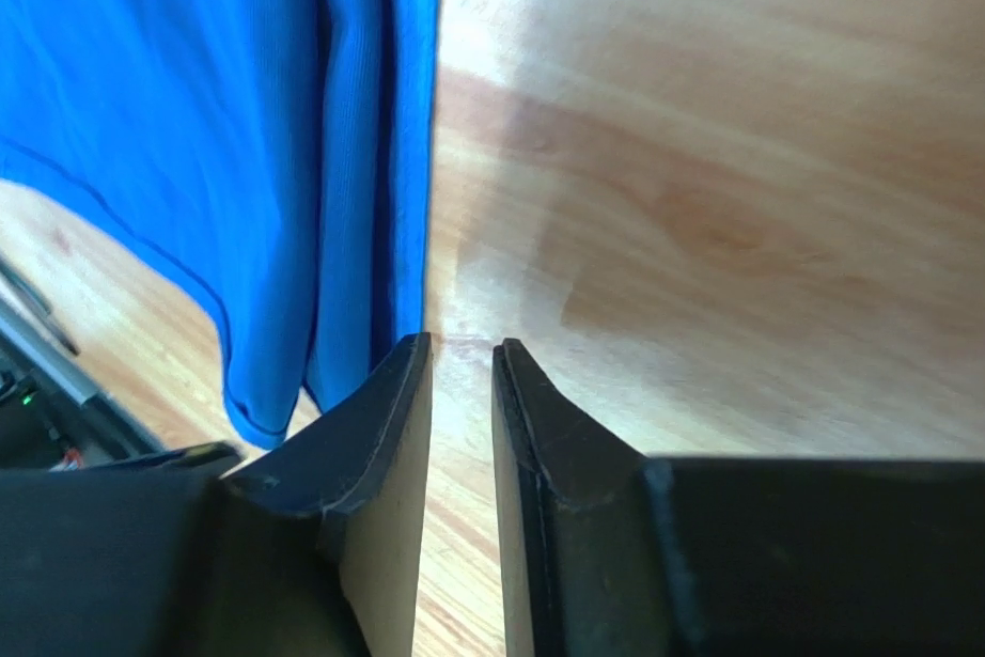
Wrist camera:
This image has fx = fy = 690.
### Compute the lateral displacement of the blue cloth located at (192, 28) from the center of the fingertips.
Left 7 cm.

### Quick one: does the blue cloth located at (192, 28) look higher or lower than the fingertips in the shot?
Higher.

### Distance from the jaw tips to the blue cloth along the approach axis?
9 cm.

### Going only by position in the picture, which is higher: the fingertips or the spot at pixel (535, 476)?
The fingertips.

